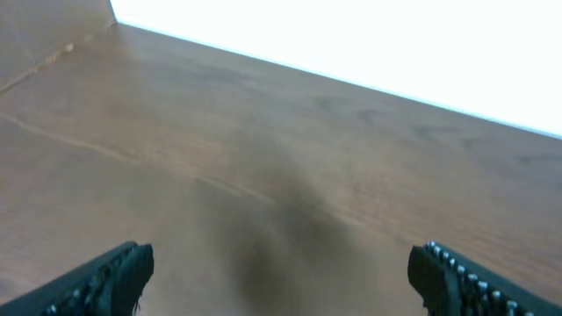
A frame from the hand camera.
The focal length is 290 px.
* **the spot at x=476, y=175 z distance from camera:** 49 centimetres
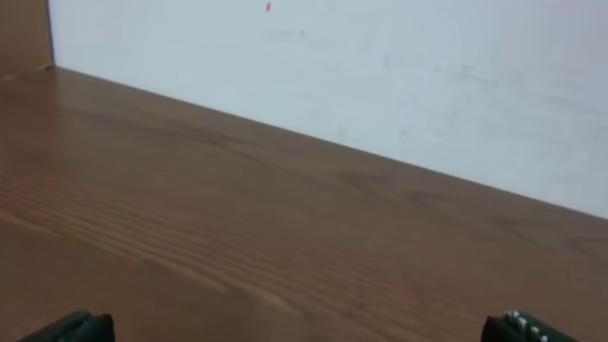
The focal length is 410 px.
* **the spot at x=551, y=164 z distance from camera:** 57 centimetres
